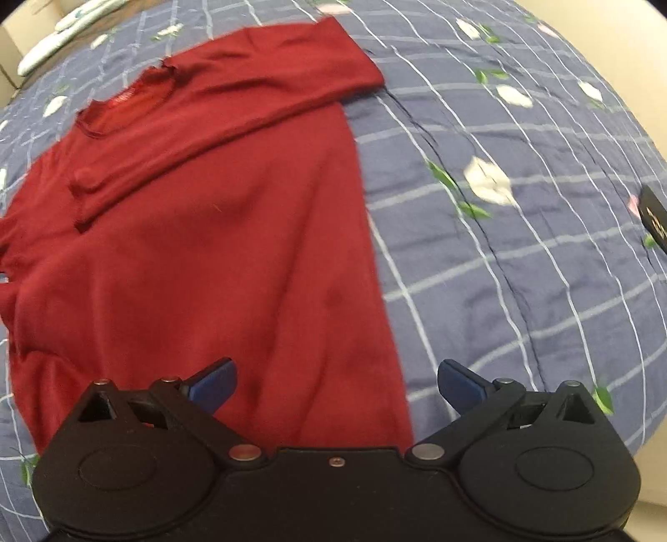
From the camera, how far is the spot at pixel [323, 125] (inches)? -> About 9.5 inches from the camera.
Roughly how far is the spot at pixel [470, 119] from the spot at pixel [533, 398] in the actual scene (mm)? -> It comes to 287 millimetres.
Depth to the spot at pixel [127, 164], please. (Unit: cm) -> Roughly 23.4 centimetres.
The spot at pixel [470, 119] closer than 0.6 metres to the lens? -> yes
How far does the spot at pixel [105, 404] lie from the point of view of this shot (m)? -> Looks like 0.070 metres.
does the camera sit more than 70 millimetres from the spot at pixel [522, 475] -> no
